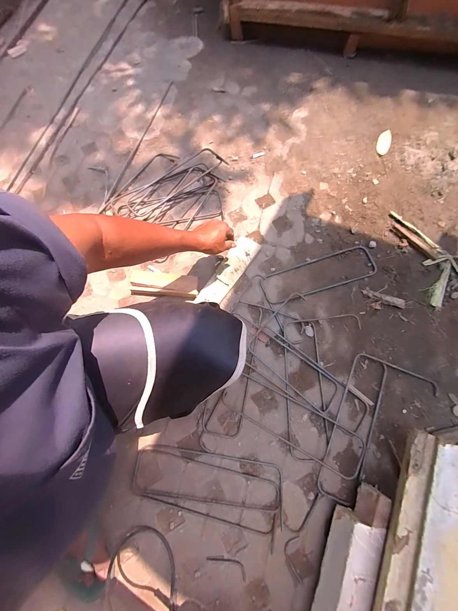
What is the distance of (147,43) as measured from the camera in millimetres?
1024

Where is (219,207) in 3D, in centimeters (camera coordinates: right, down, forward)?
(-3.3, -32.4, 79.2)

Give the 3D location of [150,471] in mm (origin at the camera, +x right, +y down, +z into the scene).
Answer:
(-190, 400, 580)

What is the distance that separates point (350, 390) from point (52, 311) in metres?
0.660

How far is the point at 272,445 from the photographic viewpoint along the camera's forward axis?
59.1 cm

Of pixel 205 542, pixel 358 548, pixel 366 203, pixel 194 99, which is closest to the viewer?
pixel 358 548

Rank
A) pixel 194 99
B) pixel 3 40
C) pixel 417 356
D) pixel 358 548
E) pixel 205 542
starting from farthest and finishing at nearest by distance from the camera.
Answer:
pixel 3 40 > pixel 194 99 > pixel 417 356 > pixel 205 542 > pixel 358 548

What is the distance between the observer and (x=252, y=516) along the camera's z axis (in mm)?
551

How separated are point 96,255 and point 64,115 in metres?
0.968

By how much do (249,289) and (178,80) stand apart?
913mm

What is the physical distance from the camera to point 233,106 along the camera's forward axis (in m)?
0.907

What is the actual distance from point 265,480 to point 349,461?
214 millimetres

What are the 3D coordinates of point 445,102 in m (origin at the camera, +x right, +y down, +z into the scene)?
(0.791, -0.740, 0.878)

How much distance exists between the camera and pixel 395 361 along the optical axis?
2.097ft

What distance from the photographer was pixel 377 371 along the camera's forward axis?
636 millimetres

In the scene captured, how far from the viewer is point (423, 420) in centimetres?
59.6

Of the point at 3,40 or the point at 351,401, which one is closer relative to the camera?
the point at 351,401

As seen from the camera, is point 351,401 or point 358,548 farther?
point 351,401

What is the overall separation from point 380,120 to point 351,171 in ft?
0.858

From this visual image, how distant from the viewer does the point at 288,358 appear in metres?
0.648

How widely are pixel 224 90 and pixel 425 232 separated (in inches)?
34.88

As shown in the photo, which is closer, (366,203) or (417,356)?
(417,356)

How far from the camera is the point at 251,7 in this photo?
2.922 feet
